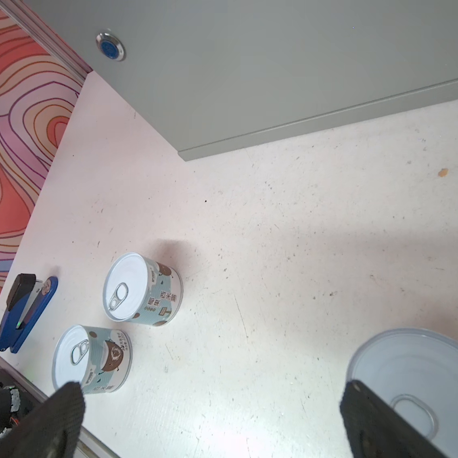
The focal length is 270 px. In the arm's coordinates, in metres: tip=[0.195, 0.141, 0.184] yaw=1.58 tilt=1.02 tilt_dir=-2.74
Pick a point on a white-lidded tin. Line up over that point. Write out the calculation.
White-lidded tin: at (143, 285)
Spot straight below the gripper: (320, 383)
Gap right in the picture ≈ -0.158 m
Gap up in the picture ≈ 0.092 m
Picture right, in the arm's axes = (cos(yaw), sin(yaw)) = (cos(1.58), sin(1.58)) = (-0.009, 1.000)
Picture up, in the arm's axes = (-sin(yaw), cos(yaw)) = (-1.000, -0.009)
Move = gap right · picture right + gap up · picture up = -0.158 · (-0.009, 1.000) + 0.092 · (-1.000, -0.009) = (-0.091, -0.159) m
Target = tip + move = (0.195, 0.141) + (-0.091, -0.159) = (0.104, -0.018) m
Length of the move = √((-0.091)² + (-0.159)²) = 0.183 m
Lined up before the move (within 0.02 m)? 0.183 ≥ 0.02, so no
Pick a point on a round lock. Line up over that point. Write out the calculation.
Round lock: at (110, 46)
Spot straight below the gripper: (320, 383)
Gap right in the picture ≈ -0.105 m
Gap up in the picture ≈ 0.271 m
Picture right, in the arm's axes = (cos(yaw), sin(yaw)) = (cos(1.58), sin(1.58)) = (-0.009, 1.000)
Picture up, in the arm's axes = (-sin(yaw), cos(yaw)) = (-1.000, -0.009)
Move = gap right · picture right + gap up · picture up = -0.105 · (-0.009, 1.000) + 0.271 · (-1.000, -0.009) = (-0.270, -0.107) m
Target = tip + move = (0.195, 0.141) + (-0.270, -0.107) = (-0.075, 0.034) m
Length of the move = √((-0.270)² + (-0.107)²) = 0.290 m
Lined up before the move (within 0.02 m)? 0.290 ≥ 0.02, so no
